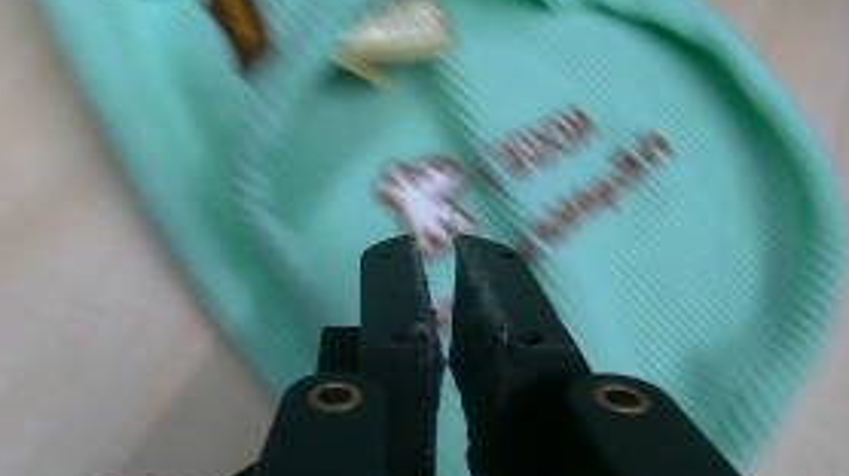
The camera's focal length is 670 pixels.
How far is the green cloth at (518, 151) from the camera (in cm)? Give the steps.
Real size ≈ 18.6 cm
Opposite edges: (84, 83), (841, 203)
Size in pixels = √((841 - 84)² + (203 - 83)²) = 766 px
Depth = focal length × real size / size in pixels = 670 × 18.6 / 766 = 16.3 cm
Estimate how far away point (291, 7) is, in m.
0.148
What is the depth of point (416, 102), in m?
0.162
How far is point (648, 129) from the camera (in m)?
0.172
